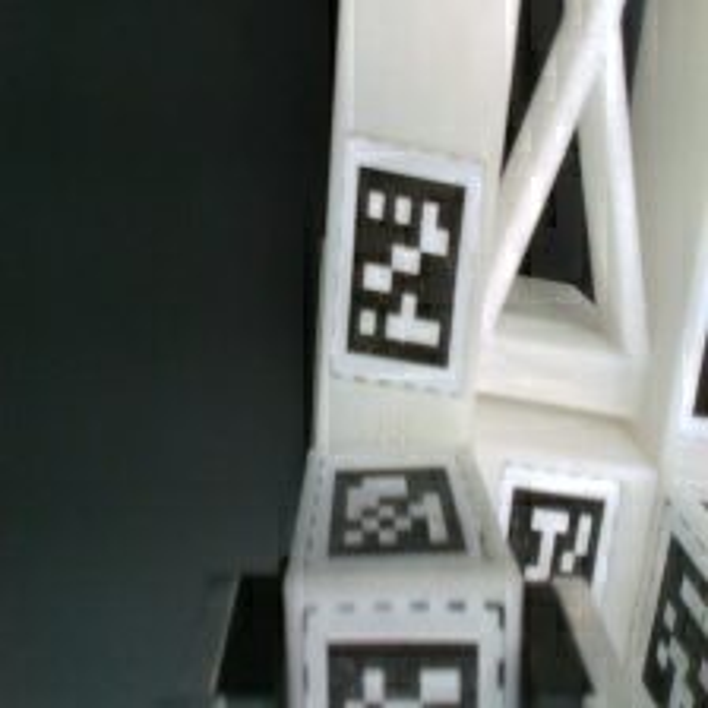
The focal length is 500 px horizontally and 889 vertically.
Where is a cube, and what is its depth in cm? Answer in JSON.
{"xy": [402, 583], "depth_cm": 6.6}
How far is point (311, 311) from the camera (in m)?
0.19
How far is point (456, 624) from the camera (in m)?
0.07
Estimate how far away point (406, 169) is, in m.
0.09
